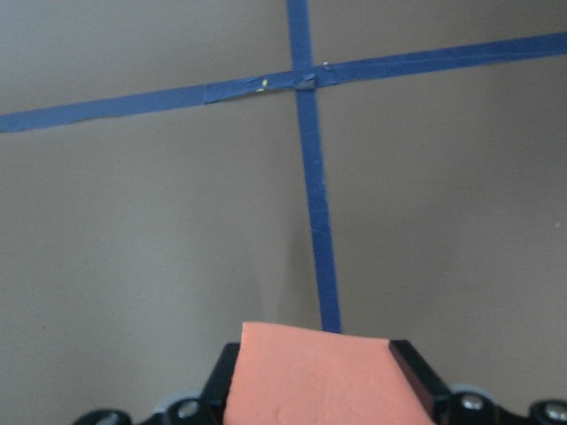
am i right that the spot at pixel column 361, row 361 is further from camera than the spot at pixel column 198, row 294
Answer yes or no.
No.
Guess how far the spot at pixel column 369, row 316 is from the lens.
Approximately 8.2 inches.
How far from the camera would you say the spot at pixel column 291, row 184 is?
Approximately 8.1 inches.
